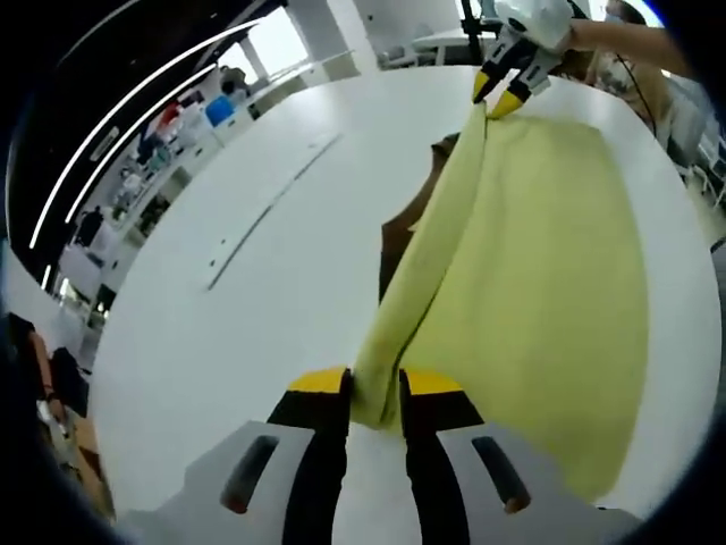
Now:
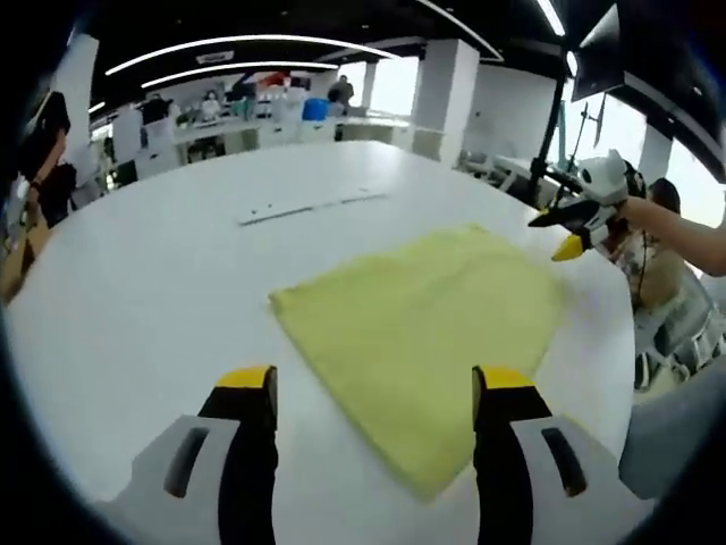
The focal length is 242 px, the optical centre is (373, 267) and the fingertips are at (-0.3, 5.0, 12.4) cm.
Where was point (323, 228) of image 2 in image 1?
[293, 219]
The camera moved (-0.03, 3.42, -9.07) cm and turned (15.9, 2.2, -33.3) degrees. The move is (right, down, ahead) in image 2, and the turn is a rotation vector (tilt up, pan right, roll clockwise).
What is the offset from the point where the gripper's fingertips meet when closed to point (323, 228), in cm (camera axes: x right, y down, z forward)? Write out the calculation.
In image 1: (293, 219)
Lens distortion: too large to triangulate
Depth: about 34.0 cm
Right of the camera = (x - centre x) * depth / focal length = (323 - 373) * 34.0 / 242 = -7.0 cm
Down from the camera = (y - centre y) * depth / focal length = (228 - 267) * 34.0 / 242 = -5.5 cm
From the fingertips = (right, down, depth) - fingertips = (-7.0, -5.5, 34.0) - (-0.3, 5.0, 12.4) = (-6.7, -10.5, 21.6) cm
Would the fingertips close on that exact spot? no
